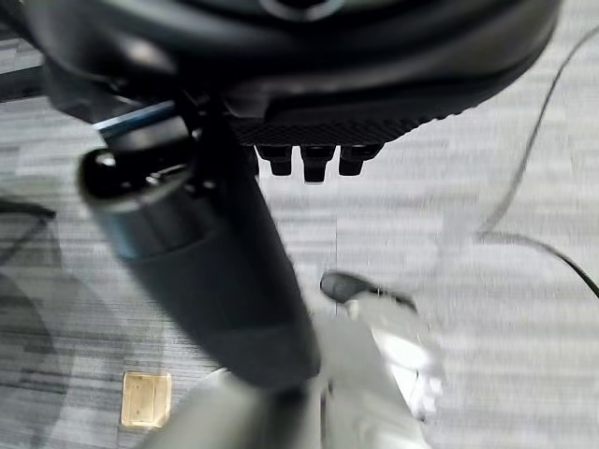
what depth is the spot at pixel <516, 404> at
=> Roughly 556 mm
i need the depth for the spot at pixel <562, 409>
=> Roughly 542 mm
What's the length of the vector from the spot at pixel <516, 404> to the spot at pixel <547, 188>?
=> Roughly 441 mm
